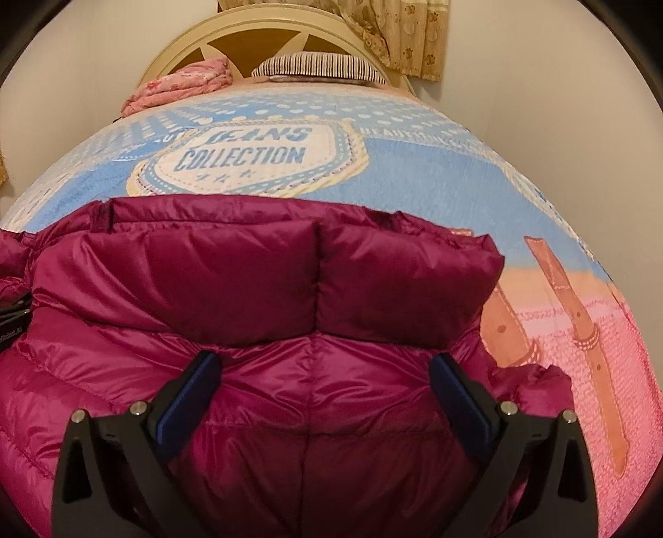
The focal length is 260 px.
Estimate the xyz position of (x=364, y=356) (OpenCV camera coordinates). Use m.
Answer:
(0.019, 0.035, 0.115)

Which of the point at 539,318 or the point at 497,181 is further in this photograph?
the point at 497,181

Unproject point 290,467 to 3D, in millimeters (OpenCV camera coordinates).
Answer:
(-13, 74, 82)

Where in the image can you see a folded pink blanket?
(186, 83)

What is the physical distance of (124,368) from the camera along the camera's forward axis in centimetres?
9.9

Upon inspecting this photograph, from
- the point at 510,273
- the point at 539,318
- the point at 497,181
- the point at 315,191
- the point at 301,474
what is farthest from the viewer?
the point at 497,181

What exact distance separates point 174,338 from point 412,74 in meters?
1.663

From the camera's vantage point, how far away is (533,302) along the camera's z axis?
5.86 inches

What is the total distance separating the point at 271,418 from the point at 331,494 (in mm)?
43

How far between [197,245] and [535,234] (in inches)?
12.72

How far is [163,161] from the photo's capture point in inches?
10.84

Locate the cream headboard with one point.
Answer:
(248, 37)

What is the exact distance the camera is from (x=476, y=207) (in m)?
0.231

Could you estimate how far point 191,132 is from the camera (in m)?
0.358

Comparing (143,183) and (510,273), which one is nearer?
(510,273)

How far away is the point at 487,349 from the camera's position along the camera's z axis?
0.124 meters

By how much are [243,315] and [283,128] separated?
0.358 meters

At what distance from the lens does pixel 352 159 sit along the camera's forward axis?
278 millimetres

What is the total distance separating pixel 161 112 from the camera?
591mm

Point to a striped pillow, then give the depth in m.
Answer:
[319,66], 0.864 m
